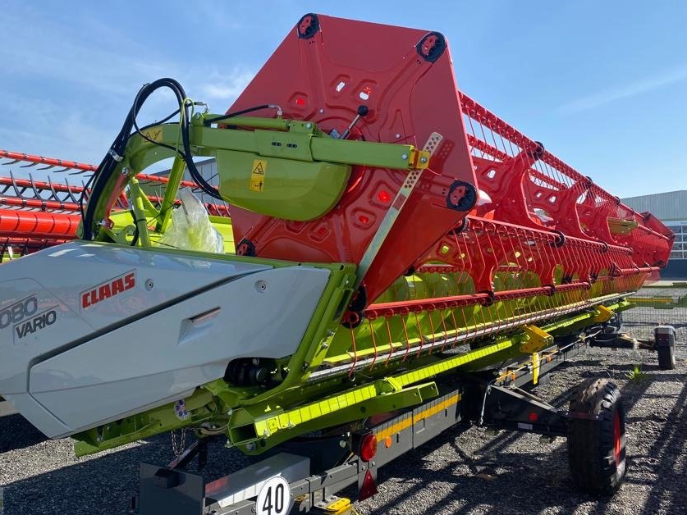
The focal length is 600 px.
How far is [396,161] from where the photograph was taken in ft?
9.60

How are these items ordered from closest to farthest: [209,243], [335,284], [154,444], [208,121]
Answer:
1. [335,284]
2. [208,121]
3. [209,243]
4. [154,444]

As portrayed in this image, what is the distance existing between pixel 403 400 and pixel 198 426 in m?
1.20

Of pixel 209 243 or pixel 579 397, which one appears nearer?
pixel 209 243

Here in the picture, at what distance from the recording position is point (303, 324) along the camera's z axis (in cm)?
276

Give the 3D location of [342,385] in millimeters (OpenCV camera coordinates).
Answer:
(-7, 775, 3715)

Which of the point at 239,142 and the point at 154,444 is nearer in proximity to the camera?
the point at 239,142

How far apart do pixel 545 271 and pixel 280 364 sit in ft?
13.6

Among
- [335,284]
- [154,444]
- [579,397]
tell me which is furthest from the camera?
[154,444]

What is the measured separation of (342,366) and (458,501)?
2.43 metres

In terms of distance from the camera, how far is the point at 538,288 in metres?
5.83

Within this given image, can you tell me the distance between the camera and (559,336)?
854cm

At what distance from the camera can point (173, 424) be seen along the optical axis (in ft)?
9.80

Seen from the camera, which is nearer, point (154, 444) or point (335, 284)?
point (335, 284)

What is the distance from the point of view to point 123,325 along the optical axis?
2983 mm

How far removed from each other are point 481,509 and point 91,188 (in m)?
3.75

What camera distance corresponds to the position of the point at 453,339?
428 cm

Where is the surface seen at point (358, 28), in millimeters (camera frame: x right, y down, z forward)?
(80, -1250, 3260)

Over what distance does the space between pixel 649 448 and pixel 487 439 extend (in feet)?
5.36

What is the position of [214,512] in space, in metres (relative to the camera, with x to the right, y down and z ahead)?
(-0.61, 1.21, 2.88)

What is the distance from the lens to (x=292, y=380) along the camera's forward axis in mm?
2790

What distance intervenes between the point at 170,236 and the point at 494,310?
9.53ft

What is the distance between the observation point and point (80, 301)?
3110mm
